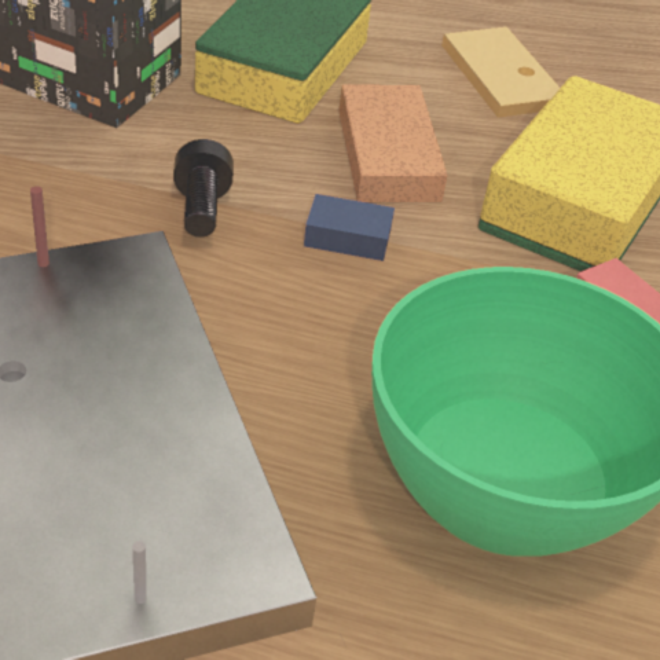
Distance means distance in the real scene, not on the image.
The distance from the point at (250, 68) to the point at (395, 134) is 9 centimetres.
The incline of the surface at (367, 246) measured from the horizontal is 90°.
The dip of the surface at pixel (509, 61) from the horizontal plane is 0°.
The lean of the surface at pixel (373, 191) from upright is 0°.
